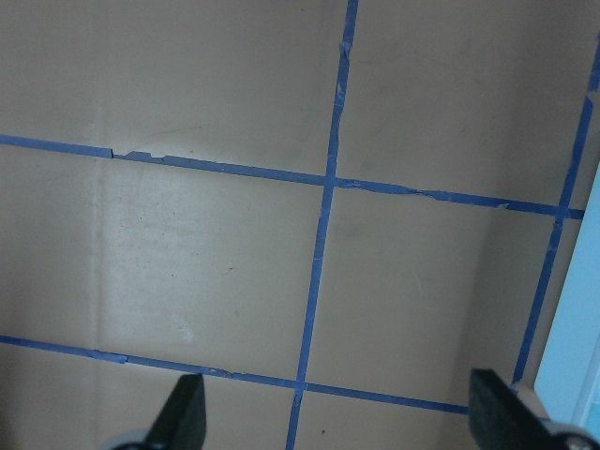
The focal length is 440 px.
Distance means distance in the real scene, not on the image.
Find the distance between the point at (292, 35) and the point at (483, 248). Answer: Approx. 29 cm
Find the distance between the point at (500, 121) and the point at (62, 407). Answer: Approx. 60 cm
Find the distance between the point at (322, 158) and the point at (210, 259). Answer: Approx. 17 cm
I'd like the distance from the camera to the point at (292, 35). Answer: Approx. 42 cm
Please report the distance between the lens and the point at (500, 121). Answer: Approx. 43 cm
